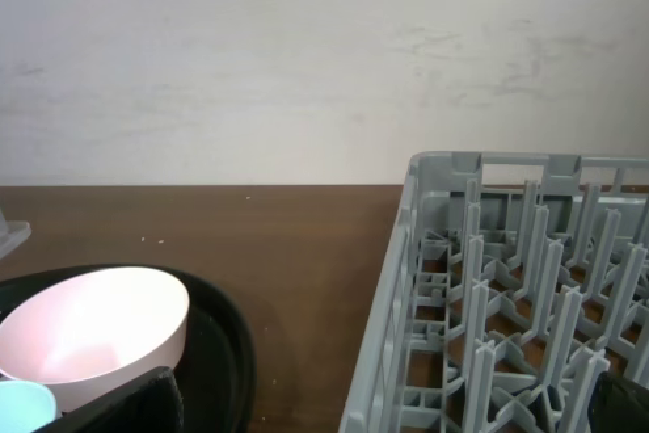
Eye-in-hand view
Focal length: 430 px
Is the gap between the fingertips and the pinkish cup near (92,332) smaller than 10 centimetres? Answer yes or no.
Answer:
no
Is the light-blue cup near (11,406) positioned to the left or right of the gripper in this frame? Answer in a sentence.
Answer:
To line up with the light-blue cup near (11,406), the gripper must shift left.
How much more forward travel do the fingers need to be level with the light-blue cup near (11,406), in centimetres? No need to be exact. Answer in a sentence.
Answer:
To be level with the light-blue cup near (11,406), the gripper must still advance 8 centimetres.
